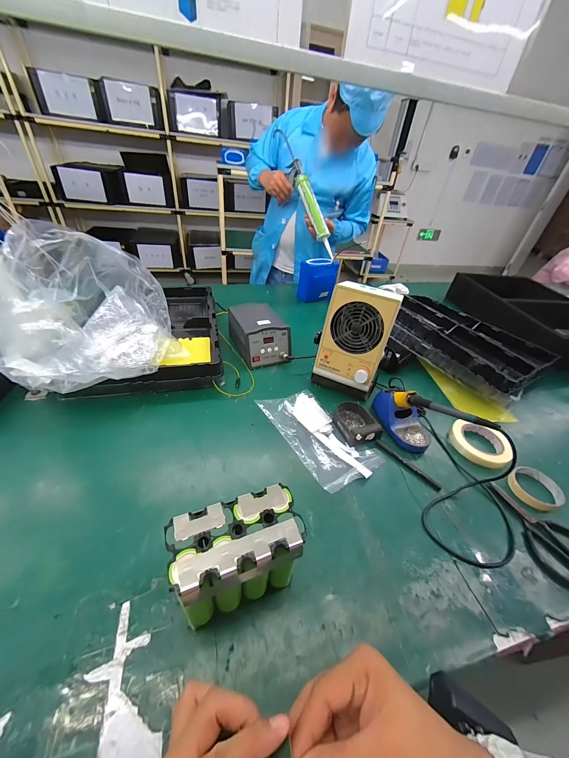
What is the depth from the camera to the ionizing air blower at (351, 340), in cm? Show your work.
Edge pixels: (371, 286), (335, 389)
Physical span across the line of sight ~ 25.7 cm
Span in the image = sqrt((371 - 335)**2 + (389 - 286)**2) = 109 px
Focal length ~ 270 px
Depth = focal length * physical span / span in the image = 270 * 25.7 / 109 = 63.7 cm
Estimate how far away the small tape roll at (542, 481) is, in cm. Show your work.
Edge pixels: (511, 472), (561, 507)
Physical span across the line of sight ~ 11.6 cm
Span in the image = sqrt((561 - 511)**2 + (507 - 472)**2) = 61 px
Depth = focal length * physical span / span in the image = 270 * 11.6 / 61 = 51.3 cm
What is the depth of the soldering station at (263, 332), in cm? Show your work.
Edge pixels: (257, 302), (257, 368)
Physical span across the line of sight ~ 19.1 cm
Span in the image = 368 - 302 = 66 px
Depth = focal length * physical span / span in the image = 270 * 19.1 / 66 = 78.1 cm
